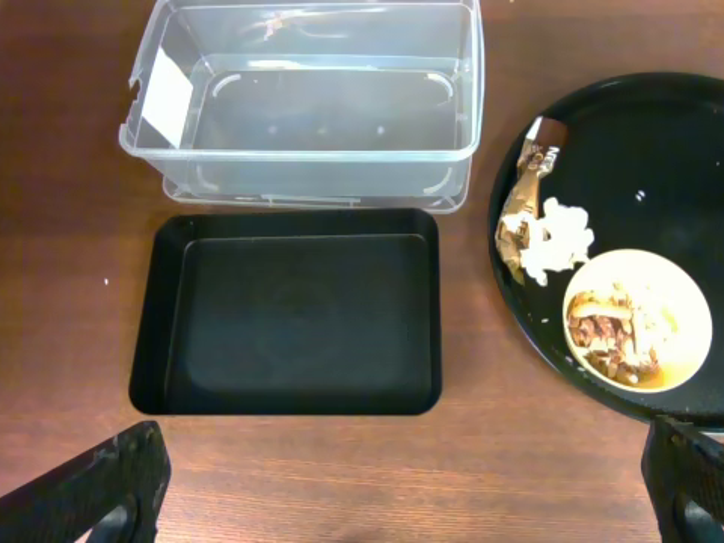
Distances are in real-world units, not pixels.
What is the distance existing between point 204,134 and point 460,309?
1.117 ft

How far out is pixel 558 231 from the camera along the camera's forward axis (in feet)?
1.40

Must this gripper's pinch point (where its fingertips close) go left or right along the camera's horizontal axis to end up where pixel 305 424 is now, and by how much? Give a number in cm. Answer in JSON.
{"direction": "left", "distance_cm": 5.8}

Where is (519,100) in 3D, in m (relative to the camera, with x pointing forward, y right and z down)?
(0.521, 0.173, -0.188)

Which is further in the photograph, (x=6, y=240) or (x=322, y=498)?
(x=6, y=240)

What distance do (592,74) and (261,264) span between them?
16.25 inches

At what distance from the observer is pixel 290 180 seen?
467mm

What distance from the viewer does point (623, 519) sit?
379mm

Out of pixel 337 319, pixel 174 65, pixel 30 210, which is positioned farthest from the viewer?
pixel 30 210

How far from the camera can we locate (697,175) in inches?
18.06

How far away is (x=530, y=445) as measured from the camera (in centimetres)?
40.9

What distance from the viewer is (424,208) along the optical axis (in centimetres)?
48.8

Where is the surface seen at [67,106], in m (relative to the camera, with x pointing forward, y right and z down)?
(0.607, -0.344, -0.194)

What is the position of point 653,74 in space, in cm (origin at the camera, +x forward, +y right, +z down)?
(48.2, 30.5, -20.6)

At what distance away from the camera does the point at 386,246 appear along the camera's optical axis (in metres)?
0.49

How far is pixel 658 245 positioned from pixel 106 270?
551 millimetres

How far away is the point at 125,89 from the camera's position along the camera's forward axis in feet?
1.98

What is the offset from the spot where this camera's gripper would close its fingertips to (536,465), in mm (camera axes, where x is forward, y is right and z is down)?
(308, 140, 131)

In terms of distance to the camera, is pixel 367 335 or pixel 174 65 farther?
pixel 174 65

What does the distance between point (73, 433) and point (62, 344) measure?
0.09m

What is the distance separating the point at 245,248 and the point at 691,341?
41.8 cm

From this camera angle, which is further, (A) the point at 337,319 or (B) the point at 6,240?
(B) the point at 6,240

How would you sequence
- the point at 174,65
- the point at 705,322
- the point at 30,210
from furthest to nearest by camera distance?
the point at 30,210 > the point at 174,65 > the point at 705,322

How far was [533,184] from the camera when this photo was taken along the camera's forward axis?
0.45 metres

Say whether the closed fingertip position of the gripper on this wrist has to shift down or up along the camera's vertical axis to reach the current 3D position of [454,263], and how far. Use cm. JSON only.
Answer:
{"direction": "up", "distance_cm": 4.2}

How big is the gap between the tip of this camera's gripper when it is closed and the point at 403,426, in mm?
353

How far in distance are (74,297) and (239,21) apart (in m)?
0.33
